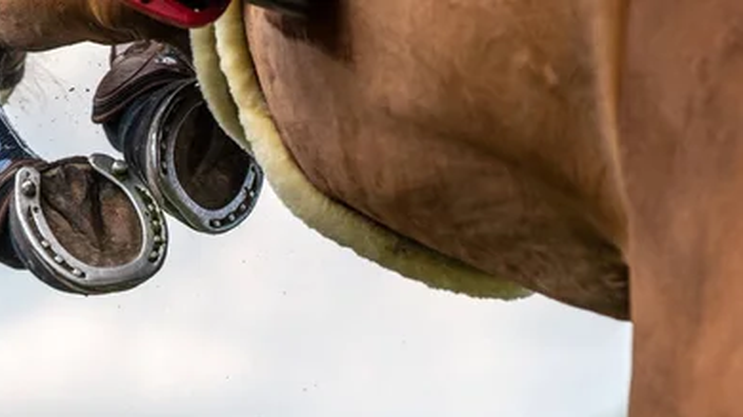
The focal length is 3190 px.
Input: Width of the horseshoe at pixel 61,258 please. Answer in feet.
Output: 0.4 ft
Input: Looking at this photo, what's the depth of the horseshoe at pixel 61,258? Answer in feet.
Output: 8.6 ft
